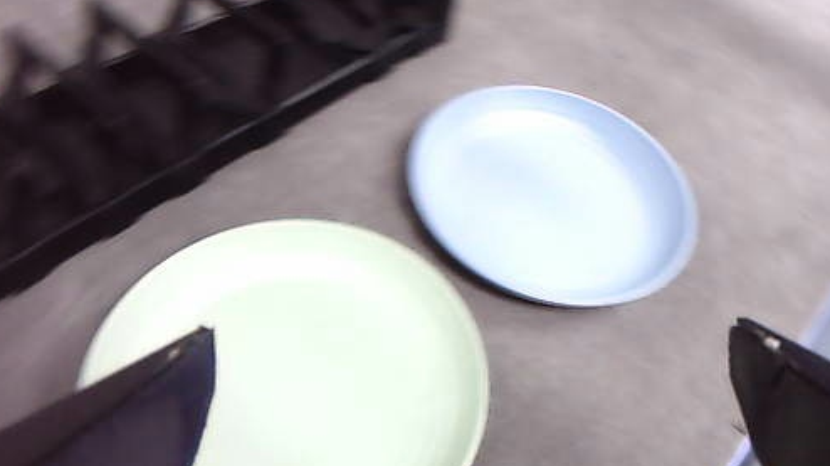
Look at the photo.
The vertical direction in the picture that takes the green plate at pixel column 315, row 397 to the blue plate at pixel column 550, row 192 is up.
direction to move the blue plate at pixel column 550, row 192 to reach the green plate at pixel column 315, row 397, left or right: left
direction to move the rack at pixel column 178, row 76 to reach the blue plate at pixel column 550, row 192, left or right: right
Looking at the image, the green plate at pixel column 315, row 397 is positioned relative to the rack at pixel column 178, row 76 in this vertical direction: down.
